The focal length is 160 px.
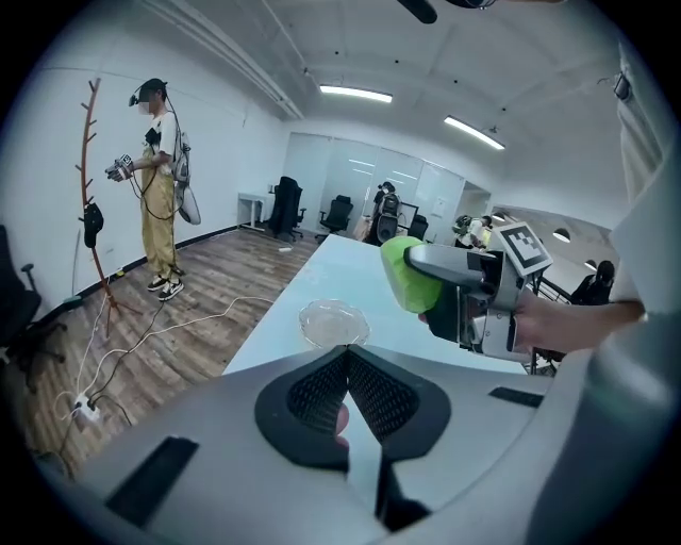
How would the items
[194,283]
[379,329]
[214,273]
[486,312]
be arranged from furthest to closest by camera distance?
[214,273], [194,283], [379,329], [486,312]

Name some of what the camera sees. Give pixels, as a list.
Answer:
- person (161, 181)

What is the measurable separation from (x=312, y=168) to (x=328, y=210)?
3.499ft

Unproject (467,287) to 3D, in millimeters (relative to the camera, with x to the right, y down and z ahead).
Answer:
(124, 17, 136)

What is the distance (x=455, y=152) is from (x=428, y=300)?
4.593 metres

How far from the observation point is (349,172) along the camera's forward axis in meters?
3.339

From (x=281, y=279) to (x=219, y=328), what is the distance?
896 millimetres

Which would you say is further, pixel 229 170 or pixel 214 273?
pixel 229 170

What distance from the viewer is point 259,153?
103.38 inches

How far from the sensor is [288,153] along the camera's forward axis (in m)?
3.283

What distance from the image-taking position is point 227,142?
1.834 metres

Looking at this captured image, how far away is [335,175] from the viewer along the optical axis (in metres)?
3.386

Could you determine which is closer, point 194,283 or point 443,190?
point 194,283

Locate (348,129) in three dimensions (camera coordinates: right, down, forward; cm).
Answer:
(13.7, -319.9, 294.8)

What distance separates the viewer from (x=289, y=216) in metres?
2.645

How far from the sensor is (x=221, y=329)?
1.018m

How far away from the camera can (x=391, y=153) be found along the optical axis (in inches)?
120.57

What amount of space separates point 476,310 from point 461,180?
4526mm
